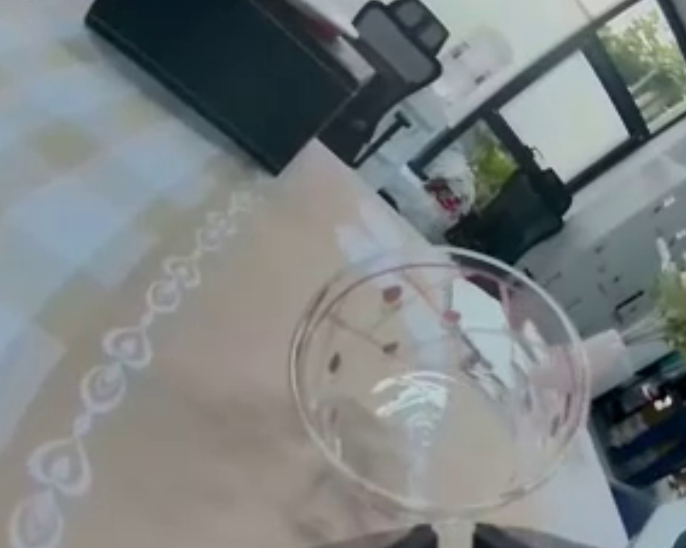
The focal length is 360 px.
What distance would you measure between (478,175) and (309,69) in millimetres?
2463

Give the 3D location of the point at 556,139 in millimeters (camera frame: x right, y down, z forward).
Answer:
(1393, -996, 2224)

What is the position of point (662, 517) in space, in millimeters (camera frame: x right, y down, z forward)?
(156, 121, 110)

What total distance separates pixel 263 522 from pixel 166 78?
0.967ft

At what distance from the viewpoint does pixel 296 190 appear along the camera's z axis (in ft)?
1.024

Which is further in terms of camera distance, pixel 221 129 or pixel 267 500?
pixel 221 129

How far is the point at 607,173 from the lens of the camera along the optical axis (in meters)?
2.149

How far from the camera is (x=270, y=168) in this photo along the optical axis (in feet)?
0.973

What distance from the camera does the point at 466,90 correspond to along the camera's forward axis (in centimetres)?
179.9

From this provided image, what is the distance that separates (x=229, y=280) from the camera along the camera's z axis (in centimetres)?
19.8

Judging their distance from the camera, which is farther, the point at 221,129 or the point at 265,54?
the point at 221,129

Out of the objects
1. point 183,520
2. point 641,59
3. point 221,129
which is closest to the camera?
point 183,520

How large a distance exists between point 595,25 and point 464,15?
83.3cm

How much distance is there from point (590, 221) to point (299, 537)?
2.453 metres

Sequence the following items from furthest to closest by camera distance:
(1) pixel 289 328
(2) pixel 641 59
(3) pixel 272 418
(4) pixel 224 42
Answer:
(2) pixel 641 59
(4) pixel 224 42
(1) pixel 289 328
(3) pixel 272 418

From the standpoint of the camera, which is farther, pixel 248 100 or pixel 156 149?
pixel 248 100

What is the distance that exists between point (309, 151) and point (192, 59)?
14.6cm

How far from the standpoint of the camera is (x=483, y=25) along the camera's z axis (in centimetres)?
168.6

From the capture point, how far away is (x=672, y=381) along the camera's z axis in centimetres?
220.6

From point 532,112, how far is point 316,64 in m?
2.481

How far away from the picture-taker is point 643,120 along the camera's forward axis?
198.6 cm

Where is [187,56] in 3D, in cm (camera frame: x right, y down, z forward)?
(-11.6, -15.5, 25.8)

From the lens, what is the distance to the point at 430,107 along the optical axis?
1831mm
